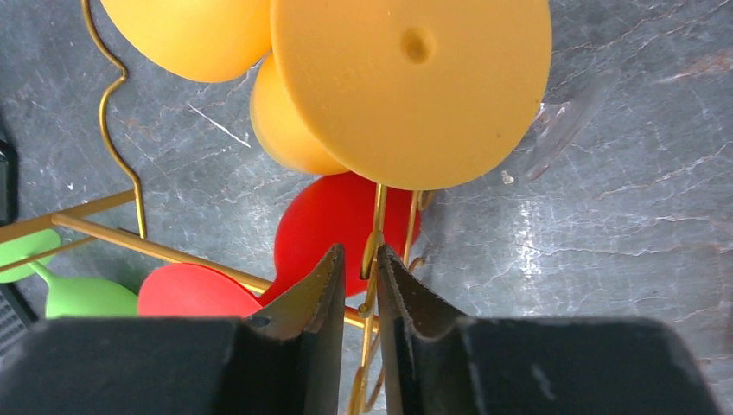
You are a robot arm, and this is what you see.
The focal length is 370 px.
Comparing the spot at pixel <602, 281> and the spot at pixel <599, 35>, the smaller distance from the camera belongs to the spot at pixel <599, 35>.
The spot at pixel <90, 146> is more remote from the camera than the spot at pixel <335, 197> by 15.7 cm.
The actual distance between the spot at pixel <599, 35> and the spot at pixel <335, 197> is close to 17.2 cm.
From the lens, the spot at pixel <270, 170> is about 30.9 cm away.
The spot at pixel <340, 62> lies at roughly 8.9 cm from the camera.
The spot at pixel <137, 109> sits 34.0 cm from the camera.
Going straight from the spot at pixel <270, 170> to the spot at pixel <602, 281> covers 25.5 cm.
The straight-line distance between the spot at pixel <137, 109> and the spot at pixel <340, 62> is 32.7 cm.
